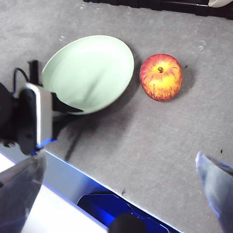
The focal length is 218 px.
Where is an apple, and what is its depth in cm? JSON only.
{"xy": [160, 76], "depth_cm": 34.0}
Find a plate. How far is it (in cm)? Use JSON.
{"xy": [92, 70], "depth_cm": 47.1}
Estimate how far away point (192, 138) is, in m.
0.349
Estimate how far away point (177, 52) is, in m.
0.423
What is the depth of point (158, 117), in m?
0.381
